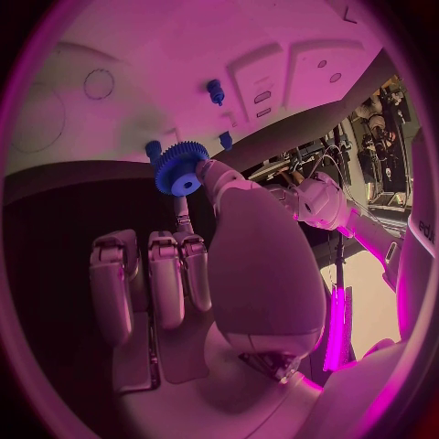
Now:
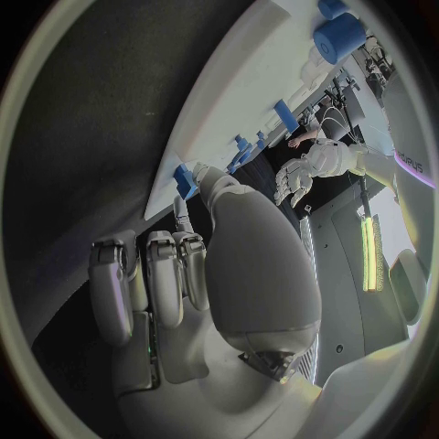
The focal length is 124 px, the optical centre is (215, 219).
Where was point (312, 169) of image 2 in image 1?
[301, 210]
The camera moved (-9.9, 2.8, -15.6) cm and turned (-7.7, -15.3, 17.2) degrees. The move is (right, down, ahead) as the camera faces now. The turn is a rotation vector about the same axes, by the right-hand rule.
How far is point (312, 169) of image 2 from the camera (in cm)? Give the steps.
Same point in image 1: (301, 210)
Lens distortion: too large to triangulate
Estimated depth ≈ 32.5 cm
